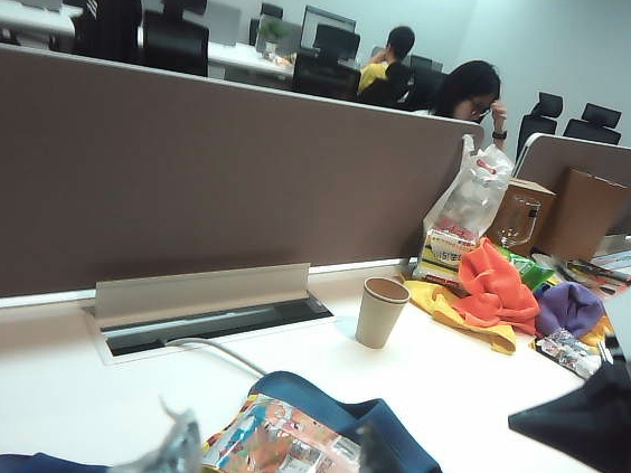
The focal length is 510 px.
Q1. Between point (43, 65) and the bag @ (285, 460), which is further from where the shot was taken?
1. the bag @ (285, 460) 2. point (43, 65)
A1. 2.

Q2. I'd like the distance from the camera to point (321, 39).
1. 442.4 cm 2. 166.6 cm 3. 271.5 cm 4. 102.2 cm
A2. 1.

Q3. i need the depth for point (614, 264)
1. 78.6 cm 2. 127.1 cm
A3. 2.

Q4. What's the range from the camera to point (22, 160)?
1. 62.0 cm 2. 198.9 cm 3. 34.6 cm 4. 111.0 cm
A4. 1.

